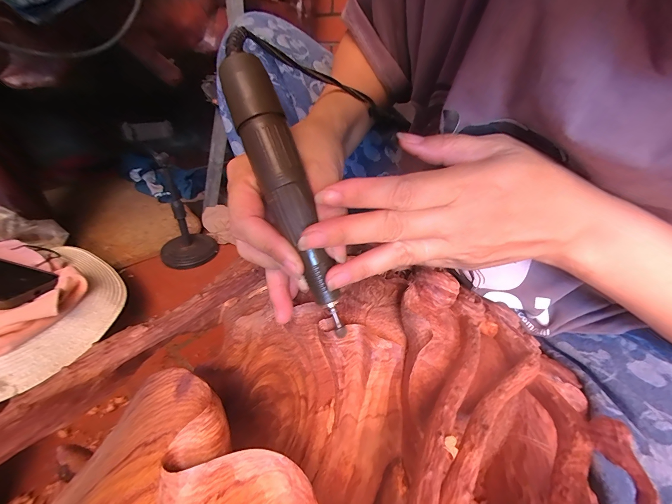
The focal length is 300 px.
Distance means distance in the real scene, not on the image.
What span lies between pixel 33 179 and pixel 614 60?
115.8 centimetres

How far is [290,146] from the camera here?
165mm

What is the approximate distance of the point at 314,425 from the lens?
0.16 m

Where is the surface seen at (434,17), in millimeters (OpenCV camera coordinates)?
(65, -155, 199)

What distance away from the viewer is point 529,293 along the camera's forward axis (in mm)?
238

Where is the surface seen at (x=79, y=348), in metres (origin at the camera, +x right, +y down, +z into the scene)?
(-0.311, 0.118, 0.364)

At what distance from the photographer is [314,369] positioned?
18.0 cm

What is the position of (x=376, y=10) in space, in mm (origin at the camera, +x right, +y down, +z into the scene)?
(34, -201, 250)

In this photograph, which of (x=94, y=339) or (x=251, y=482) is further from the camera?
(x=94, y=339)

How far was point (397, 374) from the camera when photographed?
0.18m

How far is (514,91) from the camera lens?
16.6cm

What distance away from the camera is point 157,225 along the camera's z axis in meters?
0.72

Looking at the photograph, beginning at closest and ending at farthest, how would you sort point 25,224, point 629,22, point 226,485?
point 226,485, point 629,22, point 25,224

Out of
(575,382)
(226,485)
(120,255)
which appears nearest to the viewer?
(226,485)

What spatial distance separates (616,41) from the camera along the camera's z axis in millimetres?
135

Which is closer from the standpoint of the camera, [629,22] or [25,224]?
[629,22]

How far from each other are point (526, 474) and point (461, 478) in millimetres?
76

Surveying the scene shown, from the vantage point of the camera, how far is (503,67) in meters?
0.16

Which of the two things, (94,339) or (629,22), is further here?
(94,339)

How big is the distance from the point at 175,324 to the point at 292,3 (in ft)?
2.93

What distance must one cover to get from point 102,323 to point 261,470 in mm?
396

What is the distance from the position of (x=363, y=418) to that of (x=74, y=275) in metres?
0.44

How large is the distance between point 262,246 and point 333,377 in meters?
0.09
